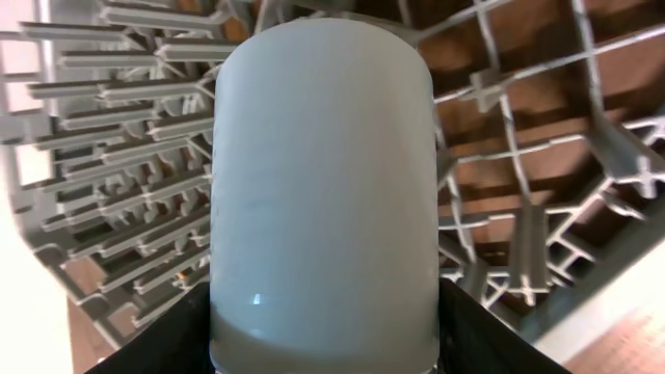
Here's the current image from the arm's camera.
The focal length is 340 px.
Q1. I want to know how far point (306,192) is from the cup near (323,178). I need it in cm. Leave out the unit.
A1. 0.5

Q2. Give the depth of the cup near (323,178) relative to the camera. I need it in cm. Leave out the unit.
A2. 7.4

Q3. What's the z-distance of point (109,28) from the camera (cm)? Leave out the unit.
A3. 30.8

